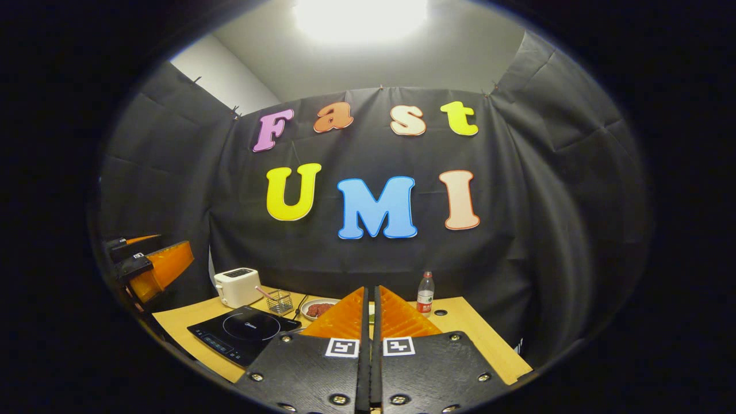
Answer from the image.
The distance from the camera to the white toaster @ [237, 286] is 55 centimetres.
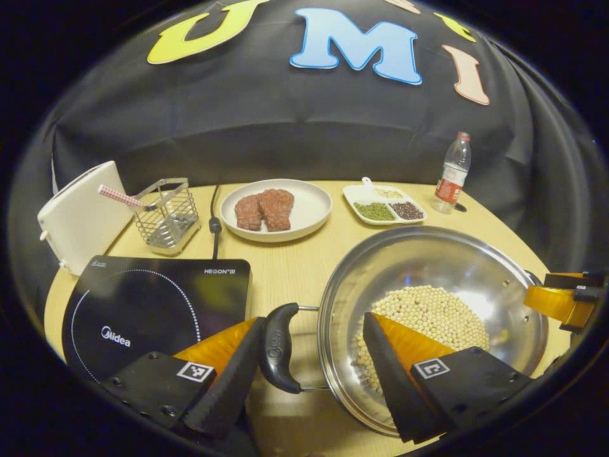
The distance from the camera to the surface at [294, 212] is 39 centimetres.
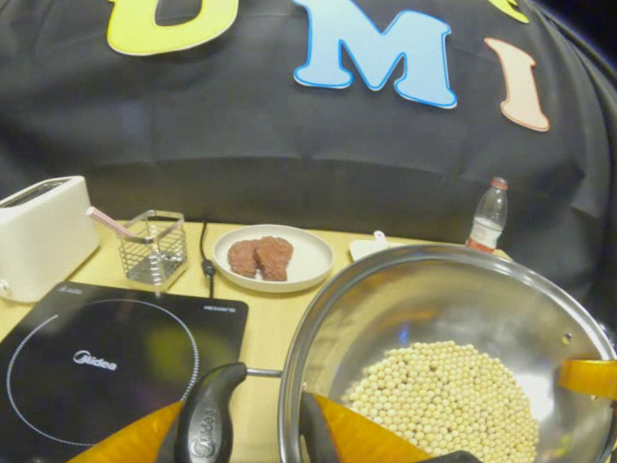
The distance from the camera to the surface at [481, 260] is 24 centimetres.
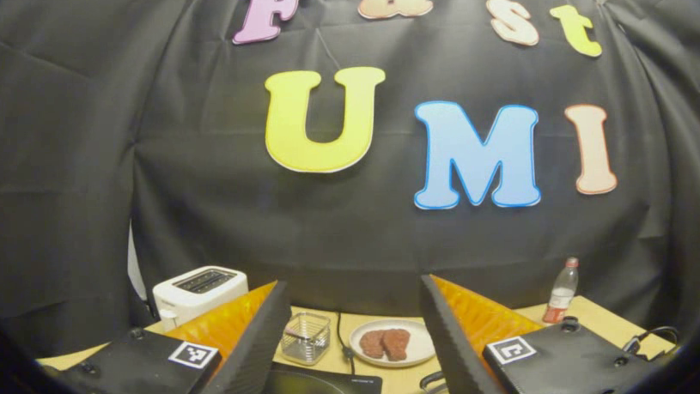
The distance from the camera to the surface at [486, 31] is 66 centimetres.
